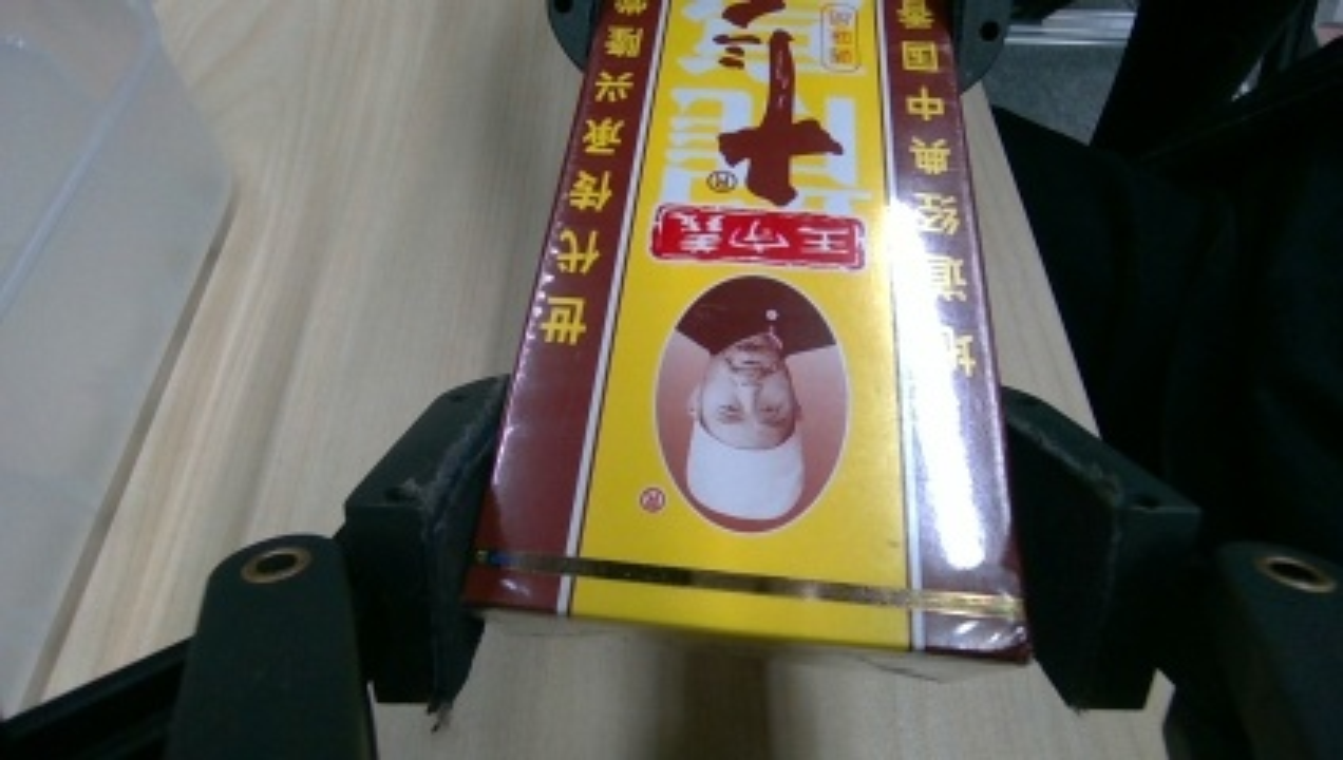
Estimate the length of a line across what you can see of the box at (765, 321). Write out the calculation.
Actual span ~ 5.3 cm
Endpoints: (533, 311), (986, 331)
Span in the image = sqrt((986 - 533)**2 + (331 - 311)**2) = 453 px
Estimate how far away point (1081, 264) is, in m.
0.295
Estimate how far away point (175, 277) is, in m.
0.164
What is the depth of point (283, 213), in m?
0.196
